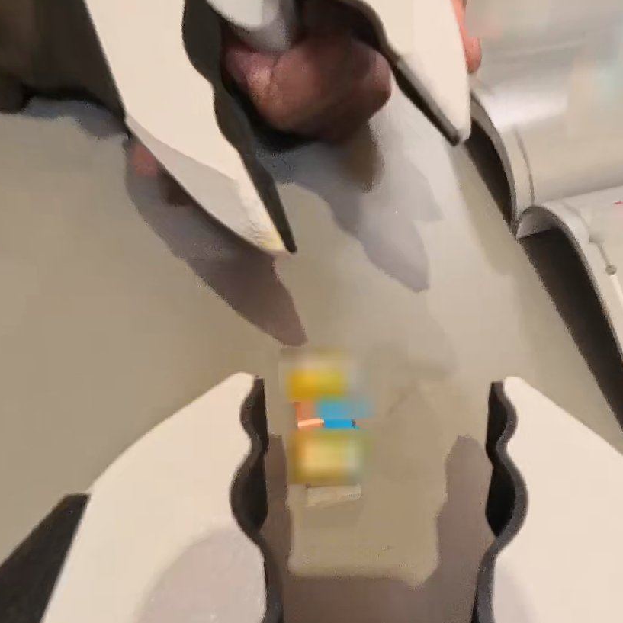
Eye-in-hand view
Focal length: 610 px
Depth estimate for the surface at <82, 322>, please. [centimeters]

About 22.6 cm.

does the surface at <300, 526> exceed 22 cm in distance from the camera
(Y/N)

N

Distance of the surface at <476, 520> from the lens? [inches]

Depth: 6.4 in.

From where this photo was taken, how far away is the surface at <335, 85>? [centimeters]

Depth: 22.9 cm.

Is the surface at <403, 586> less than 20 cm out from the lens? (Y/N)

Y

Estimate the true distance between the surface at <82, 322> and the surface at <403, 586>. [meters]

Straight line: 0.142 m.

